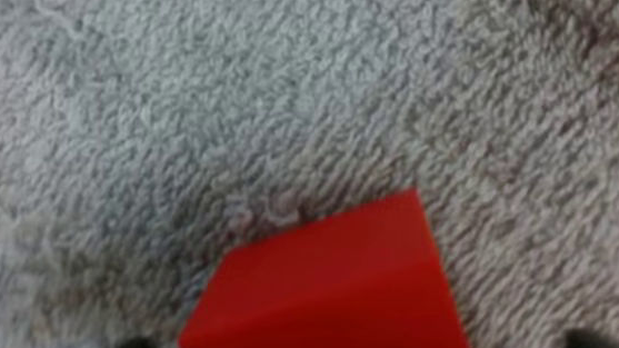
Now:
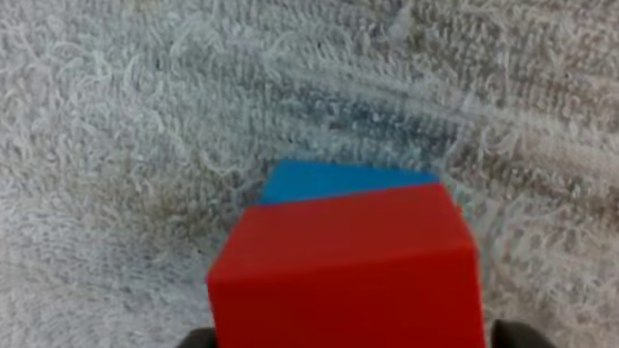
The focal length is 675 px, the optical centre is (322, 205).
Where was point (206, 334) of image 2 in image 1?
on the gripper
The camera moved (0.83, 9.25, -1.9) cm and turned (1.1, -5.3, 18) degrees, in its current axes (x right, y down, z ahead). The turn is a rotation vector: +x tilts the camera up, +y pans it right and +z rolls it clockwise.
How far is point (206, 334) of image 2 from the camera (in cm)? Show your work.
Match in image 1: it moves with the camera, so can't triangulate
Depth ≈ 11.2 cm
